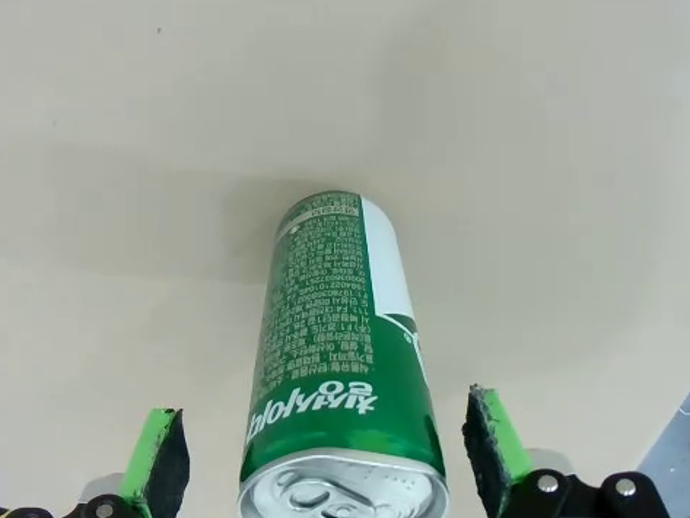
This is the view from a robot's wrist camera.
From this vantage point, how far off is point (291, 399)?
[A] 5 inches [B] 27 inches [C] 15 inches [D] 8 inches
[A]

Between point (178, 2) and point (506, 210), which is at greater depth?
[A] point (506, 210) [B] point (178, 2)
[A]

Given 2 inches, is point (566, 489) nearer the camera than that?
[A] No [B] Yes
[A]

I need to know which is nearer the camera, point (190, 292) or point (289, 12).
[A] point (289, 12) [B] point (190, 292)
[A]

Is point (22, 78) less than 15 inches out from the lens?
[A] Yes [B] No
[A]

What is the distance between point (178, 2) and point (506, 210), measured point to point?
[A] 10 inches [B] 14 inches [C] 21 inches [D] 6 inches
[D]

